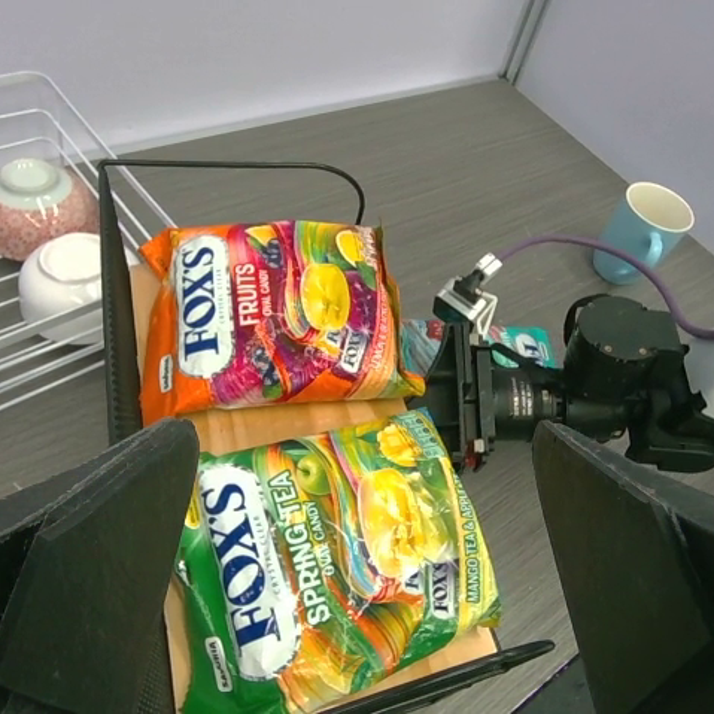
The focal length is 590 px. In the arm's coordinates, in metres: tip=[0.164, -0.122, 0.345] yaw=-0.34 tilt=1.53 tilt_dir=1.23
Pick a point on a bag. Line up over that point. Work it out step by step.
Bag: at (334, 564)
Where the gripper would land: (312, 588)
Gap right in the image ≈ 0.010 m
Gap up in the image ≈ 0.011 m
Image right, in the arm's axes = (cos(yaw), sin(yaw)) = (cos(-0.34), sin(-0.34)) = (0.943, -0.333)
Image up, in the arm's axes = (-sin(yaw), cos(yaw)) = (0.333, 0.943)
Move = gap right · image right + gap up · image up = 0.010 · (0.943, -0.333) + 0.011 · (0.333, 0.943) = (0.013, 0.007) m
Goal = tip + move = (0.164, -0.122) + (0.013, 0.007) = (0.177, -0.115) m
Length of the move = √(0.013² + 0.007²) = 0.015 m
Lined up already (within 0.02 m)? 0.015 < 0.02, so yes
